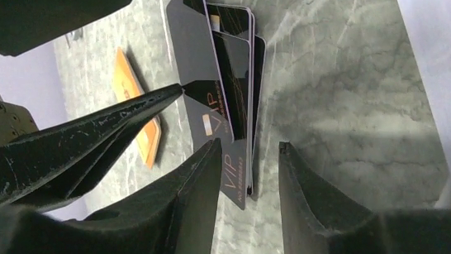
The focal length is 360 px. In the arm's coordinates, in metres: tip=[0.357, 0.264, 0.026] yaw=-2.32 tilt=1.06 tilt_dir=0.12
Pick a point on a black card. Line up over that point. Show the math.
Black card: pixel (187, 10)
Spot straight below the gripper: (277, 140)
Offset right in the picture ~ -0.068 m
Offset up in the picture ~ 0.054 m
Picture right, in the arm's axes = (cos(yaw), sin(yaw)) = (cos(-2.32), sin(-2.32)) = (-0.681, -0.732)
Picture up, in the arm's axes = (-sin(yaw), cos(yaw)) = (0.732, -0.681)
Move = offset right * picture right + offset up * picture up = -0.068 * (-0.681, -0.732) + 0.054 * (0.732, -0.681) = (0.086, 0.013) m
New position = tip + move = (0.357, 0.264) + (0.086, 0.013) = (0.443, 0.277) m
Length of the move = sqrt(0.086**2 + 0.013**2) = 0.087 m
Lined up before the move (within 0.02 m)? 0.087 >= 0.02, so no
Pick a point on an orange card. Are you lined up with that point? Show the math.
Orange card: pixel (128, 88)
Spot straight below the gripper: (277, 140)
Offset right in the picture ~ -0.180 m
Offset up in the picture ~ -0.008 m, after correcting for the viewing angle (in raw pixels, the point is above the landing spot)
Picture right, in the arm's axes = (cos(yaw), sin(yaw)) = (cos(-2.32), sin(-2.32)) = (-0.681, -0.732)
Picture up, in the arm's axes = (-sin(yaw), cos(yaw)) = (0.732, -0.681)
Move = offset right * picture right + offset up * picture up = -0.180 * (-0.681, -0.732) + (-0.008) * (0.732, -0.681) = (0.117, 0.137) m
New position = tip + move = (0.357, 0.264) + (0.117, 0.137) = (0.474, 0.401) m
Length of the move = sqrt(0.117**2 + 0.137**2) = 0.180 m
Lined up (within 0.02 m)? 0.180 >= 0.02, so no
